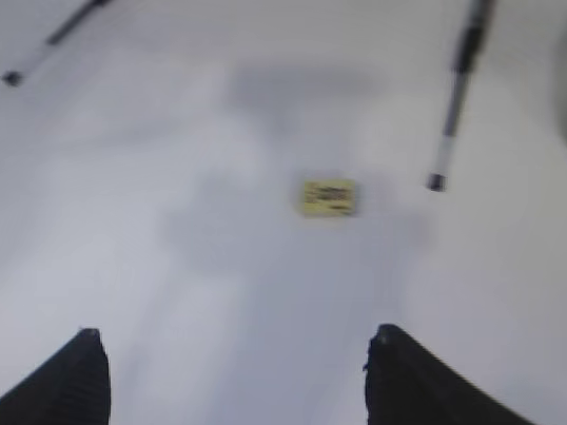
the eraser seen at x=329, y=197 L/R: Right
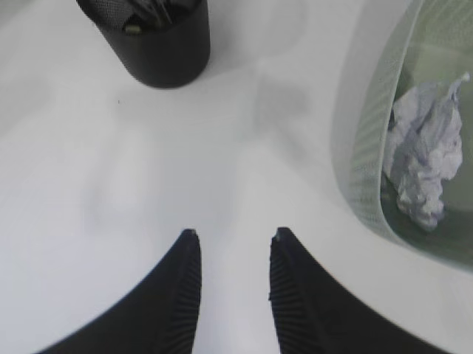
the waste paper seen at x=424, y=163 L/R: Right
